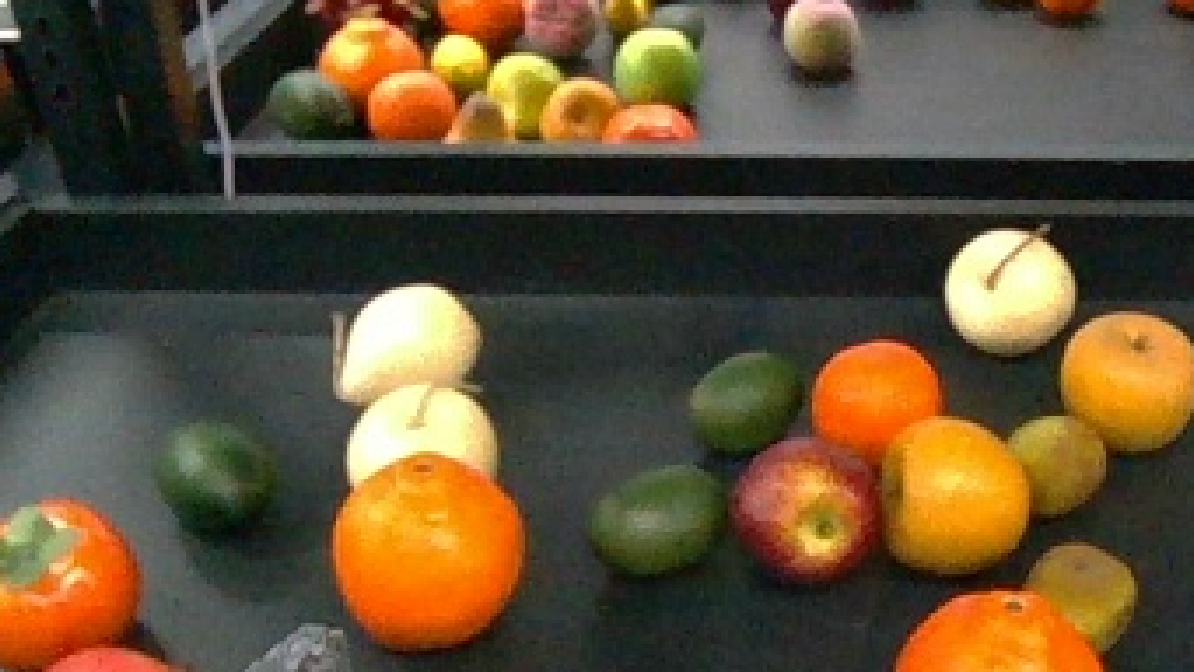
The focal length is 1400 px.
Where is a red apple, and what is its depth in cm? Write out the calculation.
Pixel: (807, 495)
Edges: (730, 511), (880, 511)
Span in pixels = 880 - 730 = 150 px
Physical span: about 8.0 cm
Depth = focal length * physical span / span in pixels = 1400 * 8.0 / 150 = 74.7 cm
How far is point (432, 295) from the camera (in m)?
0.902
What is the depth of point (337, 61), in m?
1.385
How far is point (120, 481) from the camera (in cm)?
85.1
